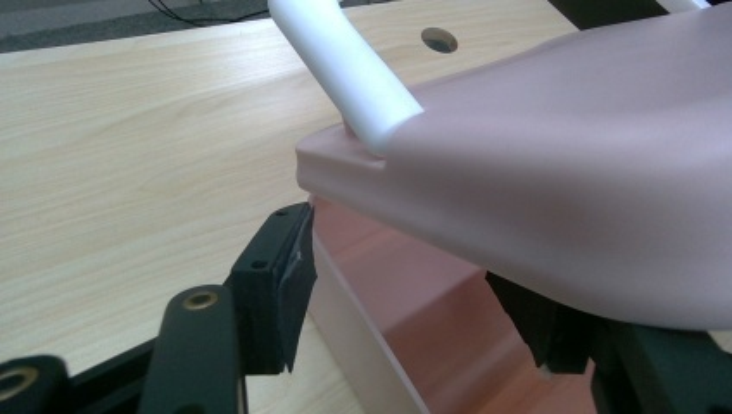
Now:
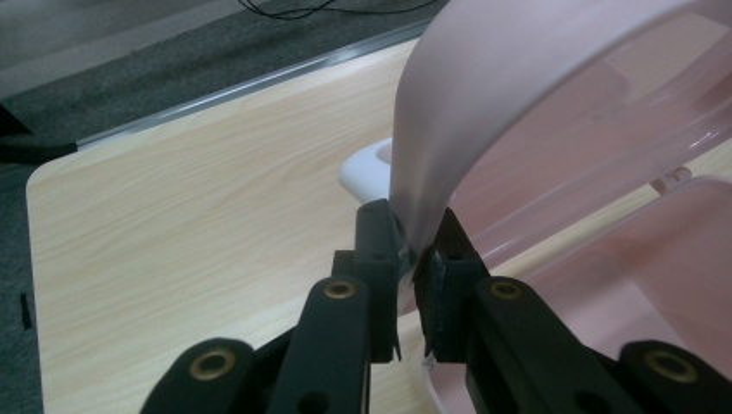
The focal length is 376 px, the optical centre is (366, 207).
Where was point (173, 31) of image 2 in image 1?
[65, 21]
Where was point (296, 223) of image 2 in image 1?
[188, 155]
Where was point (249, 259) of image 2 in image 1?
[130, 187]
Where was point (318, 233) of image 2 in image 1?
[213, 165]
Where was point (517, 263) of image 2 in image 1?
hidden
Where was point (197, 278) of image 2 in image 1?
[62, 204]
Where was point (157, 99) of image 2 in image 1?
hidden
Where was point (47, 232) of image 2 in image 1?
out of view
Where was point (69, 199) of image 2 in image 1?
out of view
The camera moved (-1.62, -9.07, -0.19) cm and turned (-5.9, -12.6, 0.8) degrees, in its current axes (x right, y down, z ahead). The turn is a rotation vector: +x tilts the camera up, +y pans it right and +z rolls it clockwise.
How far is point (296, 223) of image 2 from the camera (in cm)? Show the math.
Same point in image 1: (188, 155)
Lens distortion: small
Corrected for the turn = (188, 155) rotated by (5.9, 12.6, -0.8) degrees = (278, 122)
Disparity in y = 122 − 223 = -101 px
Pixels from centre = 122 − 207 = -85 px
Depth = (focal length × move down − pixels from centre × move ahead) / disparity = (376 × (-9.07) − (-85) × (-0.19)) / (-101) = (-3410.32 − 16.15) / (-101) = -3426.47 / (-101) = 33.9 cm
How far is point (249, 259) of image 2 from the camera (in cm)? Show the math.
Same point in image 1: (130, 187)
Lens distortion: small
Corrected for the turn = (130, 187) rotated by (5.9, 12.6, -0.8) degrees = (231, 154)
Disparity in y = 154 − 259 = -105 px
Pixels from centre = 154 − 207 = -53 px
Depth = (focal length × move down − pixels from centre × move ahead) / disparity = (376 × (-9.07) − (-53) × (-0.19)) / (-105) = (-3410.32 − 10.07) / (-105) = -3420.39 / (-105) = 32.6 cm
